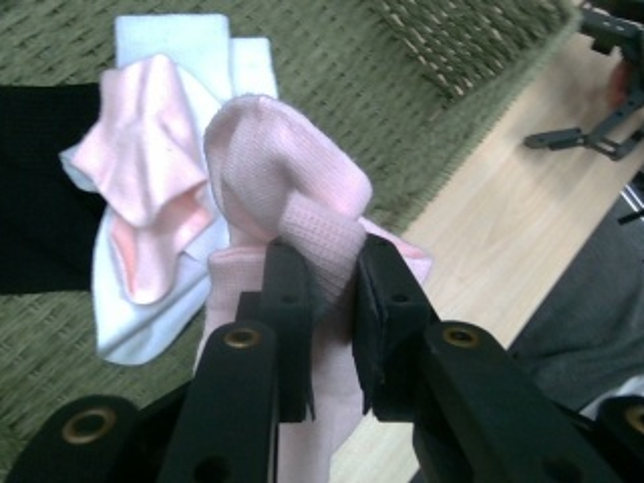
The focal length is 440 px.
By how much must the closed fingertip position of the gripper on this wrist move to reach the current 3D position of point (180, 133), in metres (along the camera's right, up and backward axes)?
(-0.076, 0.065, -0.113)

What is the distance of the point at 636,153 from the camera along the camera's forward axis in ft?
1.462

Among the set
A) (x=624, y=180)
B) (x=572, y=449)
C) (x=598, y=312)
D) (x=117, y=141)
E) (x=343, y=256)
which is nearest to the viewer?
(x=572, y=449)

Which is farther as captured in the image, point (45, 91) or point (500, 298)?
point (500, 298)

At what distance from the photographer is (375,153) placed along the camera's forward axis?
1.087ft

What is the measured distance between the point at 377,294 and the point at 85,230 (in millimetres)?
213

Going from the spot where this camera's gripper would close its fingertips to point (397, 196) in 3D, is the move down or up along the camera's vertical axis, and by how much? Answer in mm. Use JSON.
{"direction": "up", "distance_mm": 32}

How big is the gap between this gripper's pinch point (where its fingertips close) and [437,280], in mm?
253

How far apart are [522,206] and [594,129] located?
7.7 centimetres

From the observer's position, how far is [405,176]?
0.266m

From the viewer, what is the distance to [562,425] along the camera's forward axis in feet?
0.181

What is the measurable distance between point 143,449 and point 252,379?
0.018 m

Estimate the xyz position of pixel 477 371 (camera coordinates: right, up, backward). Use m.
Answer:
(0.023, -0.019, -0.066)

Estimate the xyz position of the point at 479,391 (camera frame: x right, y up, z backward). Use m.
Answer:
(0.021, -0.020, -0.061)

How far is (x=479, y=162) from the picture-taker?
0.374 metres

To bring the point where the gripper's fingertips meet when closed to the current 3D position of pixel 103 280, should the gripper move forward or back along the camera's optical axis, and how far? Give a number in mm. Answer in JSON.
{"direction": "forward", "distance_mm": 110}

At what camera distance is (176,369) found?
0.864 ft

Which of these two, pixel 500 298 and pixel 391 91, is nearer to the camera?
pixel 391 91

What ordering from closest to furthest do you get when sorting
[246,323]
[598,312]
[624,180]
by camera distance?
[246,323] < [624,180] < [598,312]

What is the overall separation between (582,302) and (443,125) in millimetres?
308

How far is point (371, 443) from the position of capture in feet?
1.040

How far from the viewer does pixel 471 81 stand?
0.329 metres

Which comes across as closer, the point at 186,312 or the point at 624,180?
the point at 186,312

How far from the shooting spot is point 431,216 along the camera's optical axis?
352 millimetres

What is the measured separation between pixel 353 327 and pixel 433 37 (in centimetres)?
28.8

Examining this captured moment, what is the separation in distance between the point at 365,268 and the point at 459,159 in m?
0.140

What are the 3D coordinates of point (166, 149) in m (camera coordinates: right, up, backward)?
(-0.077, 0.045, -0.209)
